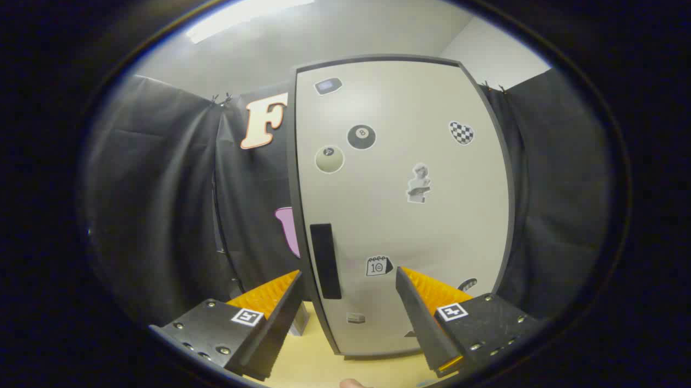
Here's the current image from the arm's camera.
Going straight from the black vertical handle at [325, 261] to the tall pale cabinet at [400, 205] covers 0.147 meters.
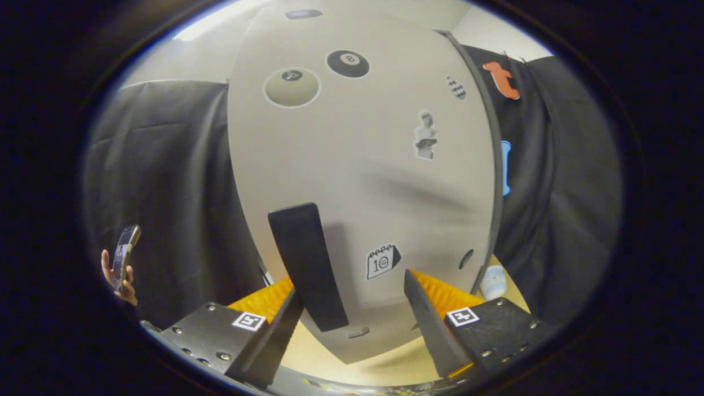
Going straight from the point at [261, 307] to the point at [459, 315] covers 0.111 meters.
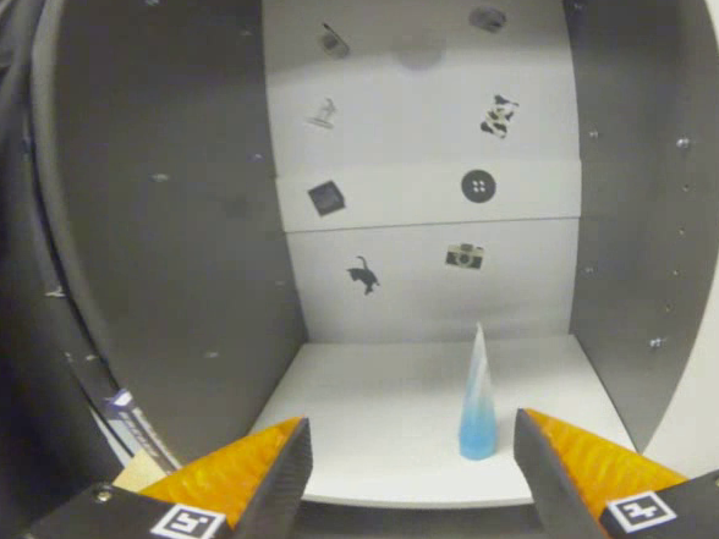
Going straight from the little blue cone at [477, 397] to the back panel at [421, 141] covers 0.306 meters.
